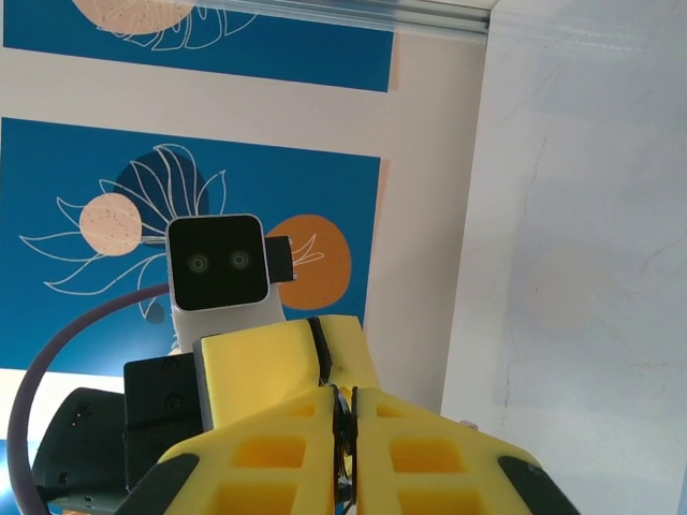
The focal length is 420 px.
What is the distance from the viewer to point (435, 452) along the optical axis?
7.2 cm

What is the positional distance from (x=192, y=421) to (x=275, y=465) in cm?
9.8

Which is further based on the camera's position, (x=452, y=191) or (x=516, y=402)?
(x=452, y=191)

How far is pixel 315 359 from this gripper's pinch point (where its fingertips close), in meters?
0.014

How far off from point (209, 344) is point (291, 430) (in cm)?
5.3

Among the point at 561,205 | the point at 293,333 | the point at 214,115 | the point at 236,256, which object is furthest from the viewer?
the point at 214,115

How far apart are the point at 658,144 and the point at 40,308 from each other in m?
0.838

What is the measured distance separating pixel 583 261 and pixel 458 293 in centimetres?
28.9

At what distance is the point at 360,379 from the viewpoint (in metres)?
0.113

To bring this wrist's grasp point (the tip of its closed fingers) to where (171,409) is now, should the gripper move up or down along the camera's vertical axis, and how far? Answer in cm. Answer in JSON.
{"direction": "down", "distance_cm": 2.3}

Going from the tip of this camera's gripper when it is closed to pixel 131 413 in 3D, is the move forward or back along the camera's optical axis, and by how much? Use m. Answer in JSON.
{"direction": "forward", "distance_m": 0.057}

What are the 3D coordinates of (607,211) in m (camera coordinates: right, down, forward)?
(0.210, -0.035, 0.327)

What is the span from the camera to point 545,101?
437 mm

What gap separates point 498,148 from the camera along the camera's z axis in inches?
21.34

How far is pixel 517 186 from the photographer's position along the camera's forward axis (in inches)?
18.94

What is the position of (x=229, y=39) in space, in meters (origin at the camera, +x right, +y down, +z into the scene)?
(-0.178, -0.347, 0.669)

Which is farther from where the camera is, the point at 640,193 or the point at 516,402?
the point at 516,402

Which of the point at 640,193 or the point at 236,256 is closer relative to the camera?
the point at 236,256

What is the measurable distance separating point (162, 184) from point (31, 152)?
0.212 m

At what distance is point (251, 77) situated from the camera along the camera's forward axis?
26.64 inches

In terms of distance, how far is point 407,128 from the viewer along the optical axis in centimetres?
69.9

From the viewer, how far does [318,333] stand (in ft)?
0.354

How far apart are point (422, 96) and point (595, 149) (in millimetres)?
397

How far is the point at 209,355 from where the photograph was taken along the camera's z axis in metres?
0.115

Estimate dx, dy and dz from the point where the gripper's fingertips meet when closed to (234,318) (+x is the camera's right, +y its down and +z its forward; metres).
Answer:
(-0.049, -0.006, 0.096)

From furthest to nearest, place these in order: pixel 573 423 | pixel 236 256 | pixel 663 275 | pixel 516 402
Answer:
pixel 516 402 > pixel 573 423 > pixel 663 275 > pixel 236 256

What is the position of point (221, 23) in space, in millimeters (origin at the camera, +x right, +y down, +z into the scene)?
(-189, -372, 666)
